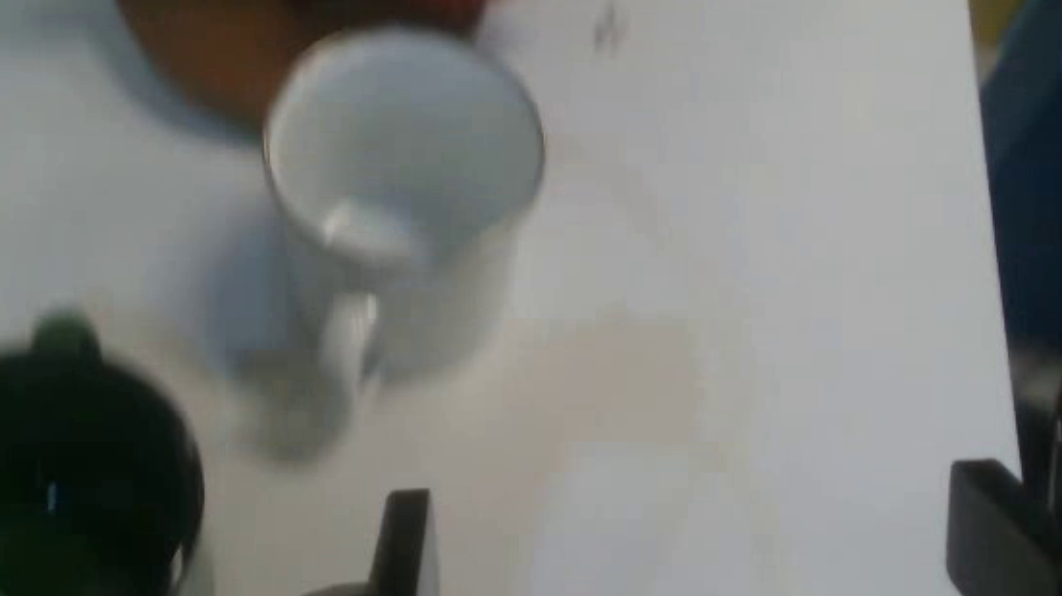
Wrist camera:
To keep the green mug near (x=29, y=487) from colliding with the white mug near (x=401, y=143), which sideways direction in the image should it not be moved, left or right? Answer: Right.
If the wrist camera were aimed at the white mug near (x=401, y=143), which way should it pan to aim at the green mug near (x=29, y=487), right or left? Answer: Left.
